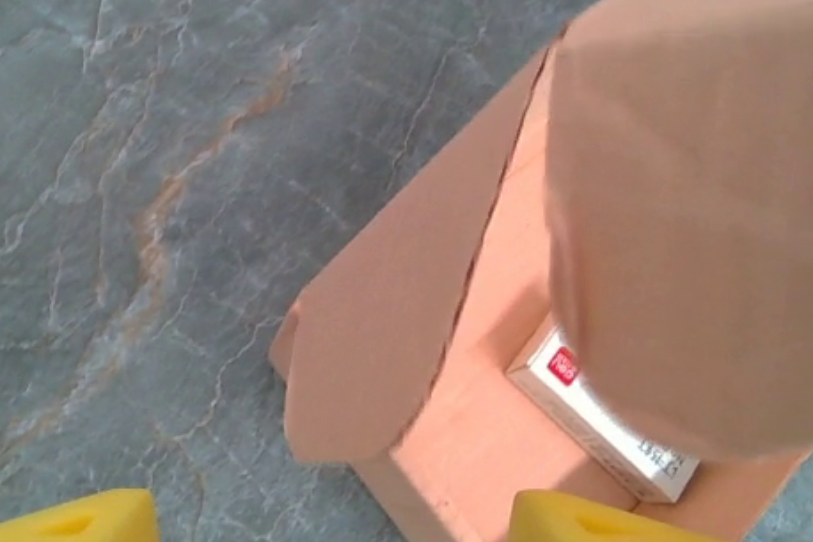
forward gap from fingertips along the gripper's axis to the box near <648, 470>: 79 mm
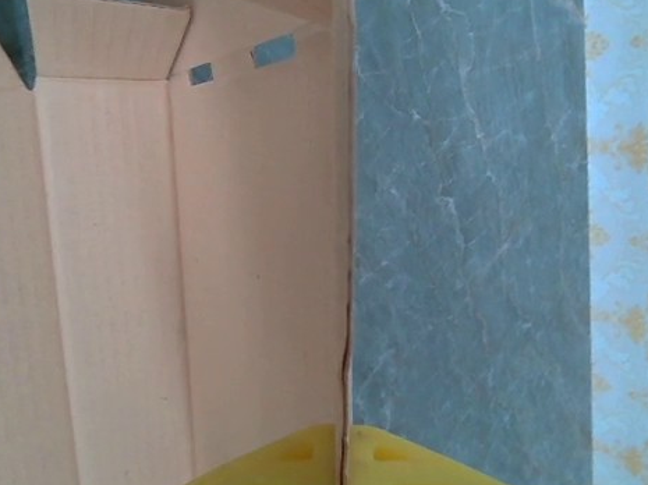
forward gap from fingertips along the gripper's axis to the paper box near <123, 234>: 92 mm
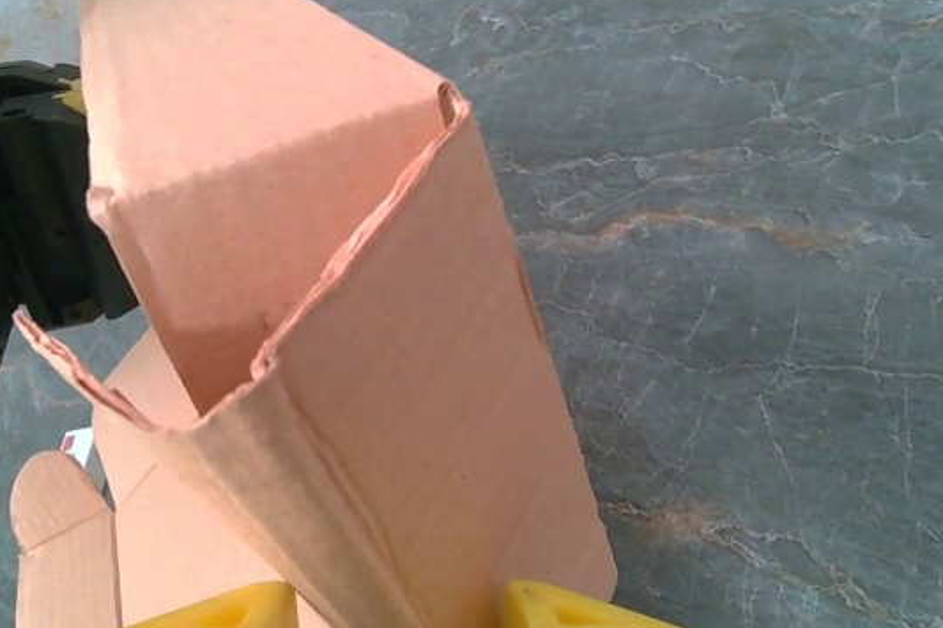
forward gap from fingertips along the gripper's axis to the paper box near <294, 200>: 6 mm
